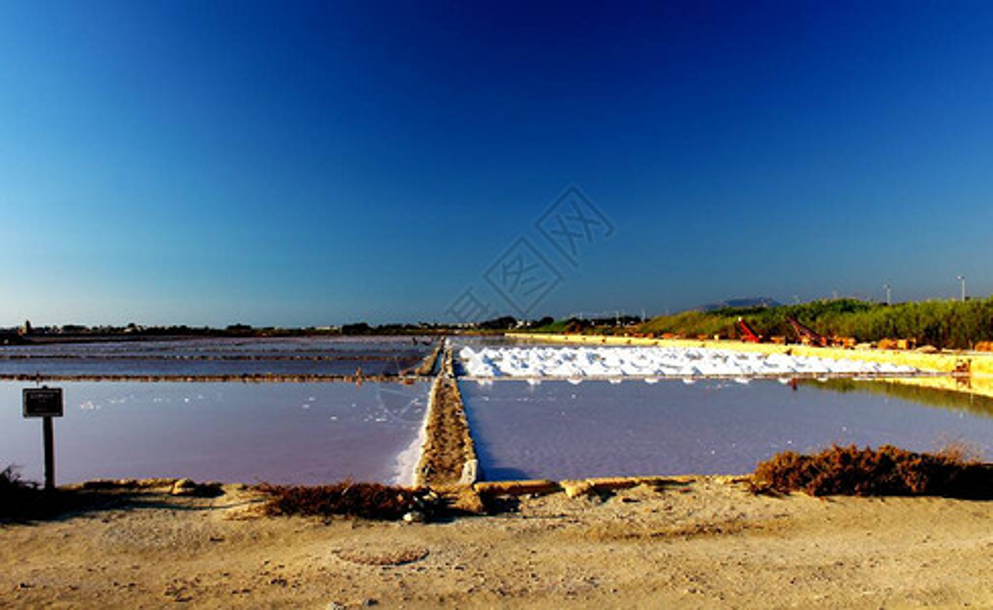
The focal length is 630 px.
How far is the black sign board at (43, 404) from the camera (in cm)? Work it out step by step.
Edge pixels: (22, 402), (64, 402)
Physical span ≈ 27.8 cm
Span in pixels = 64 − 22 = 42 px
Distance = focal length × physical span ÷ span in pixels = 630 × 27.8 ÷ 42 = 417.0 cm
